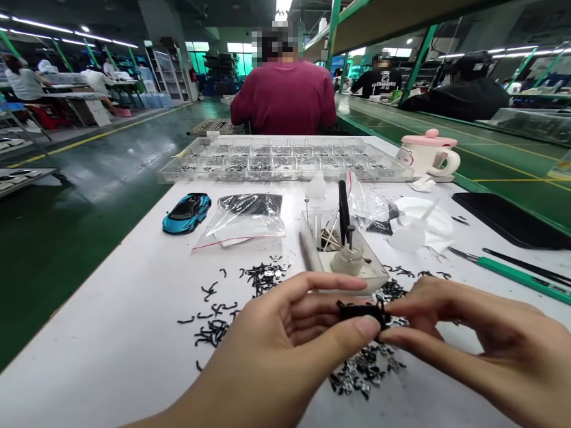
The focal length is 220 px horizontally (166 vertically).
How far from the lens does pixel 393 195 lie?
426 mm

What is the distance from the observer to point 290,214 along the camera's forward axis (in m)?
0.354

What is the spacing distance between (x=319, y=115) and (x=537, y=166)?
84.8 cm

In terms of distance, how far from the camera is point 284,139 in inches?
25.71

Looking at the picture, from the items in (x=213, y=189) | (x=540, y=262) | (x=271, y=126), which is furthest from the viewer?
(x=271, y=126)

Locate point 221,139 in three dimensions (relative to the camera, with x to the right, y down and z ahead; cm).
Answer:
(-19.9, -30.9, 65.9)

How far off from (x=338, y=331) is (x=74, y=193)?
2509mm

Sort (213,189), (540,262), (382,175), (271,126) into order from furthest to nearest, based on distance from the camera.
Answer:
(271,126), (382,175), (213,189), (540,262)

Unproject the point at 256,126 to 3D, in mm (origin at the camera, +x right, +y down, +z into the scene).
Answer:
(-153, -611, 1118)

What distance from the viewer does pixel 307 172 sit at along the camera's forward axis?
451 mm

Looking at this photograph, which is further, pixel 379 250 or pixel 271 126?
pixel 271 126

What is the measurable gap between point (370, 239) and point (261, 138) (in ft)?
1.724

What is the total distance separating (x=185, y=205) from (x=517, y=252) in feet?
1.548

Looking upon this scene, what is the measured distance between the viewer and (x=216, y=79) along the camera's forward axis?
22.575 feet

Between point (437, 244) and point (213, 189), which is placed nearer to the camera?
point (437, 244)

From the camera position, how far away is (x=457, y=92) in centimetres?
129.4

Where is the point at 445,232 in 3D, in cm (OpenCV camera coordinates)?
(21.9, 3.4, 30.1)

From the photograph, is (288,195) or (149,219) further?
(288,195)

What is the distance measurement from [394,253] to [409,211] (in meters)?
0.080

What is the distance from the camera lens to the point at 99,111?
3323mm

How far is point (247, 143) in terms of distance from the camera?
2.063 ft

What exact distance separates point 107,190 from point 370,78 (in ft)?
10.179

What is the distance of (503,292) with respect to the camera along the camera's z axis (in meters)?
0.246
